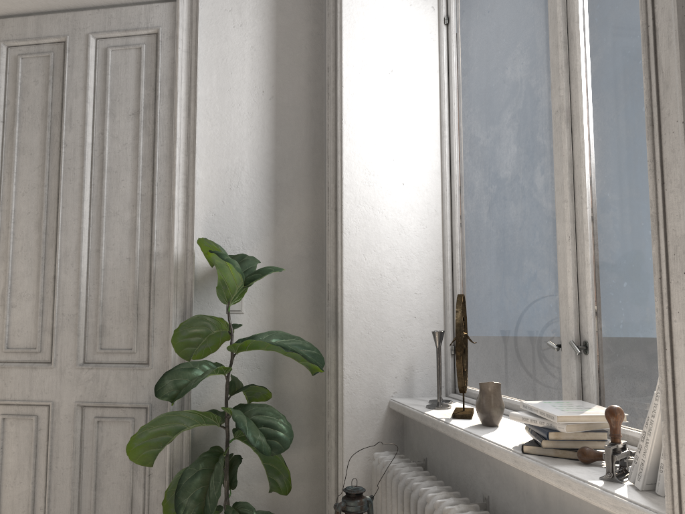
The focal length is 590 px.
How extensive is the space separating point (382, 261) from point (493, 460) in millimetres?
1036

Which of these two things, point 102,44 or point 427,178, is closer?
point 427,178

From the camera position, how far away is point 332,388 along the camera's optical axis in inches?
101

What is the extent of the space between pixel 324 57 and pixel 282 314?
1.30m

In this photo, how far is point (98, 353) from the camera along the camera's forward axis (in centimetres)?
277

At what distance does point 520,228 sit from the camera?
209 cm

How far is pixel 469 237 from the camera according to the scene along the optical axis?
2.49 metres

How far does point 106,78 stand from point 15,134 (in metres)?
0.54

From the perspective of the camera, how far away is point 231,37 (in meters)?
2.88

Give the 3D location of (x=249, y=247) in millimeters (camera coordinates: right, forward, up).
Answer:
(-438, 2807, 70)

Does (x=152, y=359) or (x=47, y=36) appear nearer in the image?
(x=152, y=359)

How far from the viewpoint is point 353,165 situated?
2.58 m

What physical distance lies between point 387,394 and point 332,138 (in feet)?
3.76

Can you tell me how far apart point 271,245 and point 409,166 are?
746mm

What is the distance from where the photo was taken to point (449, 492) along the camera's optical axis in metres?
1.81

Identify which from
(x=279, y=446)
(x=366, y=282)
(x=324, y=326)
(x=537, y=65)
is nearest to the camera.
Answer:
(x=537, y=65)

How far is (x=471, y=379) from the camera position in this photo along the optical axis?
2450 mm

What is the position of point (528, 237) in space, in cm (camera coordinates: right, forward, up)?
(64, 204, 8)

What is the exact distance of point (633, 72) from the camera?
1.55 metres

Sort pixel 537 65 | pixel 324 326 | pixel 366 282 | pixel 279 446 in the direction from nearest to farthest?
pixel 537 65, pixel 279 446, pixel 366 282, pixel 324 326

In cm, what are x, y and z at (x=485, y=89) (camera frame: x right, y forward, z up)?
(57, 238, 69)

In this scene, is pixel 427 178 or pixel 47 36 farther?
pixel 47 36

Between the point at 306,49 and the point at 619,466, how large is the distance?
2.38 metres
